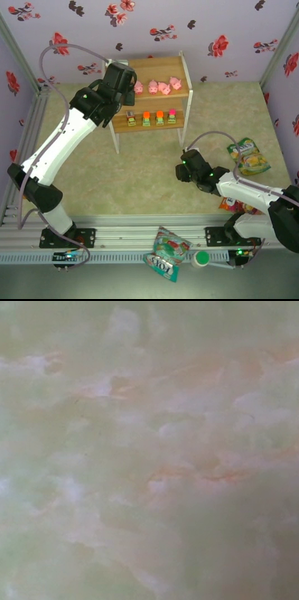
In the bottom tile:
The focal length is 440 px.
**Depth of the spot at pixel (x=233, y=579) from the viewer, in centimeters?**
13.7 cm.

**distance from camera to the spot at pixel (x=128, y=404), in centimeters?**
16.7 cm.

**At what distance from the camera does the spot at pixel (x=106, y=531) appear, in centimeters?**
15.5 cm.

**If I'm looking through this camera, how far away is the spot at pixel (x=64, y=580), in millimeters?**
155 mm.

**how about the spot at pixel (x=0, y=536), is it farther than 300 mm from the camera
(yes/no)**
No.

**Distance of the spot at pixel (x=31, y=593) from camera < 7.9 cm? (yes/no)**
No.

